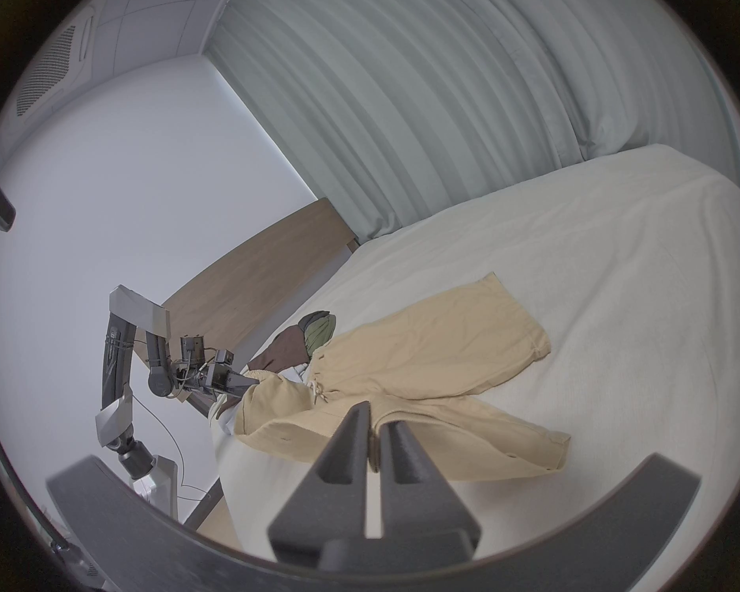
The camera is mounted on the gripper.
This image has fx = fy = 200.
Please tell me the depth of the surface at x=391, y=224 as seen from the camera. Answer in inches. 53.7
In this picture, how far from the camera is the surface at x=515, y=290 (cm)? 31.7
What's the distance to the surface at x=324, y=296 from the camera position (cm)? 99.4
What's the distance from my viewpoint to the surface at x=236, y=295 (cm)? 94.9
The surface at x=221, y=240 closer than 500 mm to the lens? no
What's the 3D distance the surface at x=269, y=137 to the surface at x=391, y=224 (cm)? 117.3
